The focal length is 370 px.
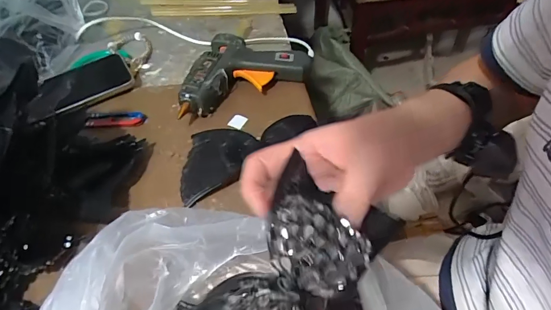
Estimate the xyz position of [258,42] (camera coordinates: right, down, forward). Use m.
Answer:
(-0.028, -0.188, 0.613)

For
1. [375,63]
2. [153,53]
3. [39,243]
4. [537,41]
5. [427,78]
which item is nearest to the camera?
[537,41]

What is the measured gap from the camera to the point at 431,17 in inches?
51.64

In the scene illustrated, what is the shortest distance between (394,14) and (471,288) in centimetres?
108.8

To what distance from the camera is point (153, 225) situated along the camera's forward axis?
12.07 inches

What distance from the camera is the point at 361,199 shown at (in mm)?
225

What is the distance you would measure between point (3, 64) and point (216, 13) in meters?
0.35

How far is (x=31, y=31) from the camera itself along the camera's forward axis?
22.46 inches

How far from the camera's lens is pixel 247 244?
337 mm

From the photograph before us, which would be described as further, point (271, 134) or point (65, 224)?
point (271, 134)

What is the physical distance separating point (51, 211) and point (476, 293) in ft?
1.47

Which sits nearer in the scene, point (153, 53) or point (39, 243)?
point (39, 243)

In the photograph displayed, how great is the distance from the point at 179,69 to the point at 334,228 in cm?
47.1

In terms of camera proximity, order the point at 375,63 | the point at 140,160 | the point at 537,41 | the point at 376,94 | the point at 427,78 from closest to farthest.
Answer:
the point at 537,41, the point at 140,160, the point at 376,94, the point at 427,78, the point at 375,63

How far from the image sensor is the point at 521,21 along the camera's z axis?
311mm

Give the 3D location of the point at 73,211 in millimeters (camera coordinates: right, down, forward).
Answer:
(-213, 59, 387)

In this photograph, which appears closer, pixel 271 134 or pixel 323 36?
pixel 271 134

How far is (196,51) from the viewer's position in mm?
620

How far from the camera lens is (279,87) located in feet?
1.79

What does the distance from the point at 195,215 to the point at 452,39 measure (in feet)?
5.62

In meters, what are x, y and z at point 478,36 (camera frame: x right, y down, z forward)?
(0.961, -0.562, 1.734)

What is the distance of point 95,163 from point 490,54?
40.9cm

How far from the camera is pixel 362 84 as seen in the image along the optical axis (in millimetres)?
1185
